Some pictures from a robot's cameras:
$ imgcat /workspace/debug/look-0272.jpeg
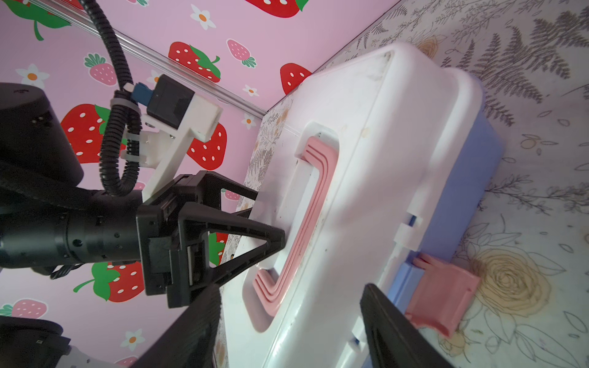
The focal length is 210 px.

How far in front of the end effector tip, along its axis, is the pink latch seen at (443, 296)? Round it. 3 centimeters
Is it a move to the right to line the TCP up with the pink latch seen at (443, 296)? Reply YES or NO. YES
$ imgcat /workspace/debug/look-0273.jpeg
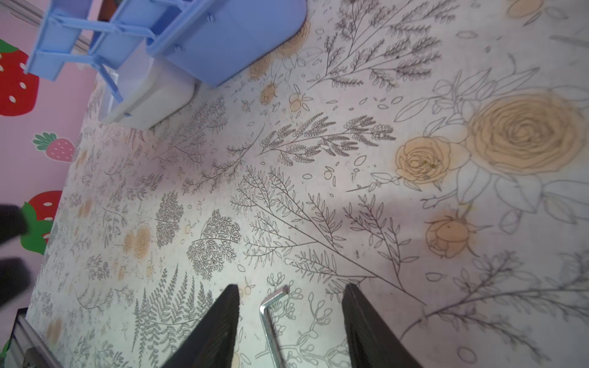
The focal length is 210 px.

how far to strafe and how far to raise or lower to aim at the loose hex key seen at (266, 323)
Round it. Left: 2 centimeters, down: 6 centimeters
